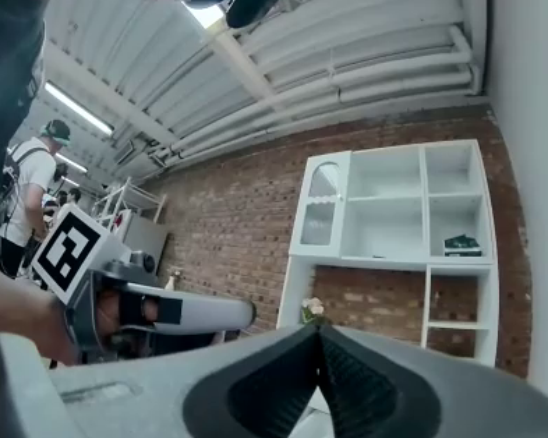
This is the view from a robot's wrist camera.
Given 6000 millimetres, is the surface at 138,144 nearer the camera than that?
Yes
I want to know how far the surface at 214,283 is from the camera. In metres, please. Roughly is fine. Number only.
2.00
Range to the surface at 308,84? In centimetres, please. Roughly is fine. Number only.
155
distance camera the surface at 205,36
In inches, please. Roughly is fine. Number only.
59
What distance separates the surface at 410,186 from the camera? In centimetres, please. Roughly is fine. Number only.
113
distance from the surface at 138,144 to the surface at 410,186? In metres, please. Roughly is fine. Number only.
4.48
